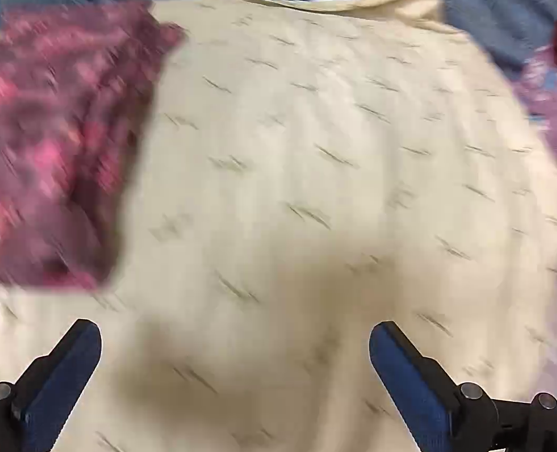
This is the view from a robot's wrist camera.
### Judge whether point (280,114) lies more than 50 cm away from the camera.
Nope

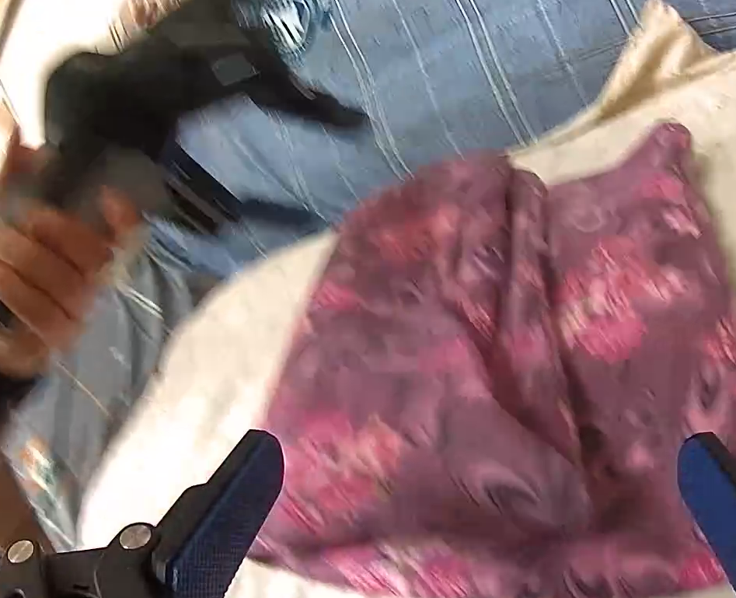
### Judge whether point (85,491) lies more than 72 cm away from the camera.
Nope

